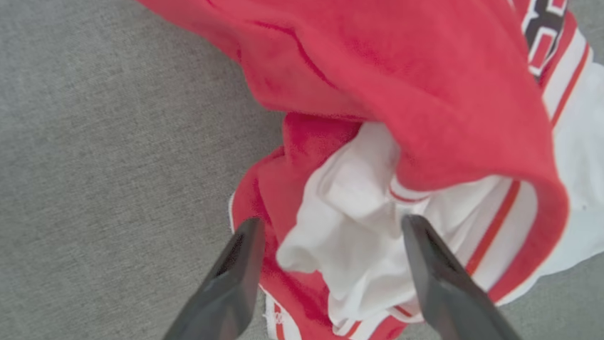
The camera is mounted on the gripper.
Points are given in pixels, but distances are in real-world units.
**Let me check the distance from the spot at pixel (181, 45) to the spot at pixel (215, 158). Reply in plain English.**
~5.2 cm

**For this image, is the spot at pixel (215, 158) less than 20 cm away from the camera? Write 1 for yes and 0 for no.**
1

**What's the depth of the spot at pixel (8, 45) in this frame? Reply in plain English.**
Depth: 15.7 cm.

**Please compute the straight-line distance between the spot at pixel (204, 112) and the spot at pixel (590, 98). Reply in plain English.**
18.9 cm

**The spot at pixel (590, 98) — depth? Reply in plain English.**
The depth is 16.0 cm.

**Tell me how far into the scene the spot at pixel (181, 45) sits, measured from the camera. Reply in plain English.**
Looks like 16.0 cm.

